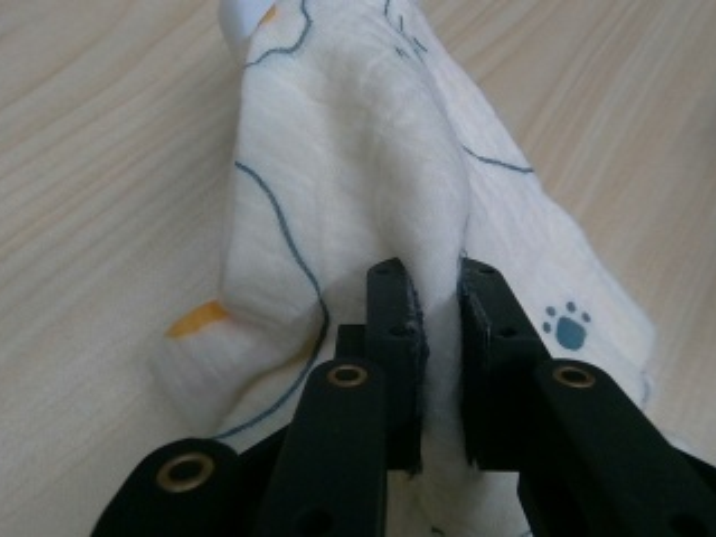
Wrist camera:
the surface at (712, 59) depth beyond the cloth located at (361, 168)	110 millimetres.
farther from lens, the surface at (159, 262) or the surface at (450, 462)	The surface at (159, 262).
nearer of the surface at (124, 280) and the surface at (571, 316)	The surface at (571, 316).
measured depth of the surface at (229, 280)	104 millimetres.
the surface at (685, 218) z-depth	180 millimetres.
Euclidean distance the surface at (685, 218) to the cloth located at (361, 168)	146 millimetres.
